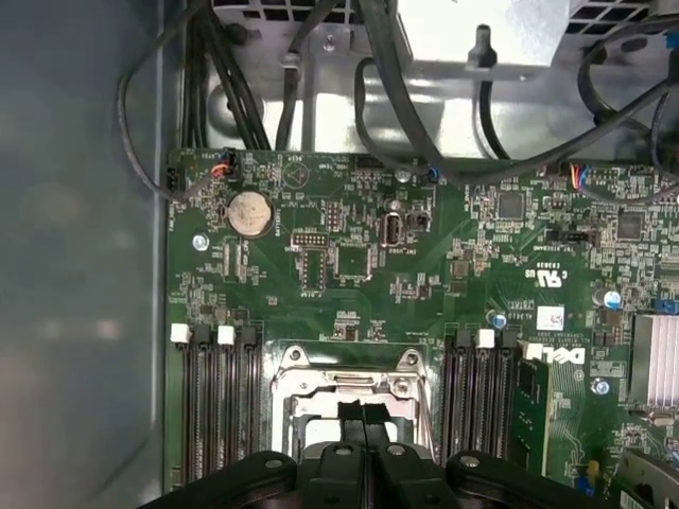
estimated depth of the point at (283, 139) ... 210mm
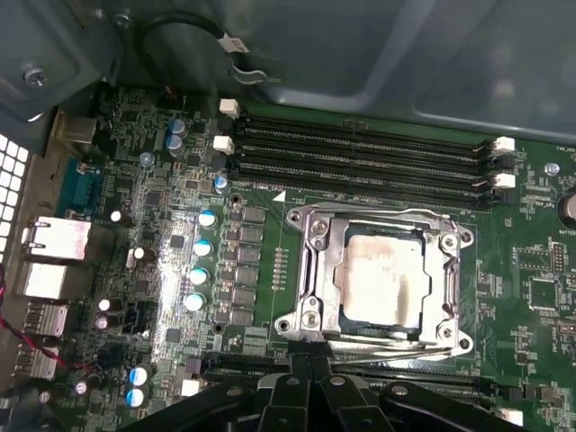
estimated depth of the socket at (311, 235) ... 186mm
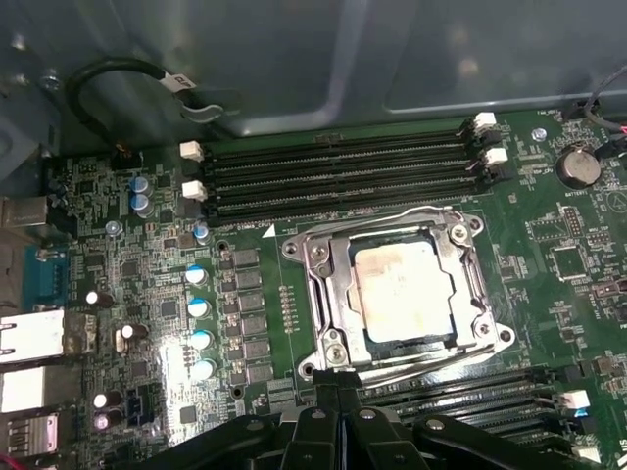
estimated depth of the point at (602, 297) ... 194mm
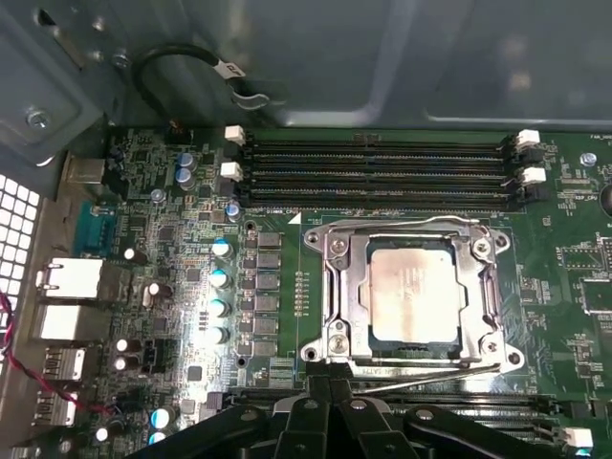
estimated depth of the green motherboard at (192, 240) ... 195mm
